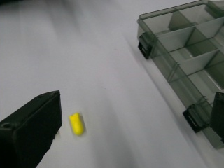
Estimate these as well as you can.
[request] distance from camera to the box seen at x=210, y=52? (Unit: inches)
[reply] 7 in
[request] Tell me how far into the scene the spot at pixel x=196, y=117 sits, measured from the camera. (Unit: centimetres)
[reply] 16 cm
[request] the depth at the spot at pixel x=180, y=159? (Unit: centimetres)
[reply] 16 cm
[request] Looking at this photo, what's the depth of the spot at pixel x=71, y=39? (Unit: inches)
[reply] 10 in
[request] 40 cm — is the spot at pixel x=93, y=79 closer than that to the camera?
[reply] yes
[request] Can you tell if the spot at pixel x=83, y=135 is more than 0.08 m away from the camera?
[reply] yes
